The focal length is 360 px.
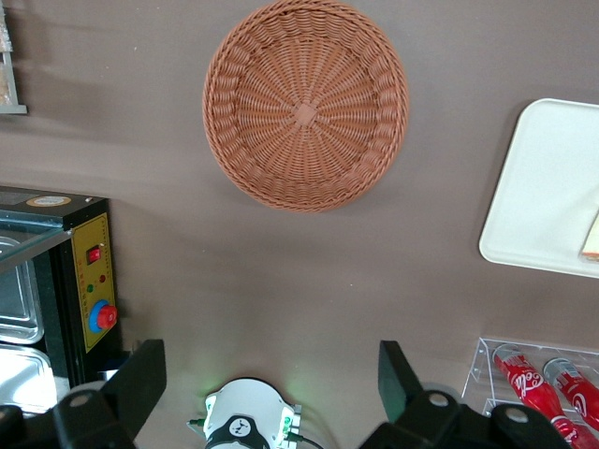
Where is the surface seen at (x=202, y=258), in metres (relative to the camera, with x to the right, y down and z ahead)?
(-0.182, 0.054, 0.666)

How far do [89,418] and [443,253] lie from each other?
606mm

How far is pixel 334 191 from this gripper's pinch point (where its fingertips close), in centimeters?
42.5

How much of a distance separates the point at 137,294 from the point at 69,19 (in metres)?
0.473

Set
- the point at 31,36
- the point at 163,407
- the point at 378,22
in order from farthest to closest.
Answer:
the point at 163,407
the point at 31,36
the point at 378,22

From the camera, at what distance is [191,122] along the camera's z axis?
0.586 m

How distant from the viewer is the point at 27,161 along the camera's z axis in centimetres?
63.1

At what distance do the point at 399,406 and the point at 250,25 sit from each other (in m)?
0.506

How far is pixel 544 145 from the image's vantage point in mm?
550

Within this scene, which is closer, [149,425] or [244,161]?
[244,161]

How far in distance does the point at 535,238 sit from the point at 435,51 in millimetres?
342

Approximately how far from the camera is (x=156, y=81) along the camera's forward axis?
0.570 meters

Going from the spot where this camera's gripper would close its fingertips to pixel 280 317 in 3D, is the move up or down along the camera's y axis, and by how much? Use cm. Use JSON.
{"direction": "down", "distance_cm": 11.6}

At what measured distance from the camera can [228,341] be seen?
0.724m

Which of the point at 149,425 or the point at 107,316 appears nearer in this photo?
the point at 107,316

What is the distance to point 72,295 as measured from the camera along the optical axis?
1.876ft

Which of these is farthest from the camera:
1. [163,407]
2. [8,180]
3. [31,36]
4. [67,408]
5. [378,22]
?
[163,407]

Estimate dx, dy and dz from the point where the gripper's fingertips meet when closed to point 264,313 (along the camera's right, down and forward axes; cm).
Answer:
(-6.0, 10.9, 53.1)

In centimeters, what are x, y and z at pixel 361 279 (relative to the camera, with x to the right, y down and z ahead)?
(10.7, 9.0, 65.3)

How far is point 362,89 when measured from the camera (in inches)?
21.22

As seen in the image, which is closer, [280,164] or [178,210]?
[280,164]

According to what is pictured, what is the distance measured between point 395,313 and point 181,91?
53.2 centimetres

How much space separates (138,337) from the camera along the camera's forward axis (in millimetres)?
738

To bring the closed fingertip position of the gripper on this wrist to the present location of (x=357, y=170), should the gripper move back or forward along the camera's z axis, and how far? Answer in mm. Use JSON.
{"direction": "forward", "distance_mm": 402}

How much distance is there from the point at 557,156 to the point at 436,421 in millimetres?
603

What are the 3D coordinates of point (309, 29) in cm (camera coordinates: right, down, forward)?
(1.0, -28.3, 51.0)

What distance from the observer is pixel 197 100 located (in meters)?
0.575
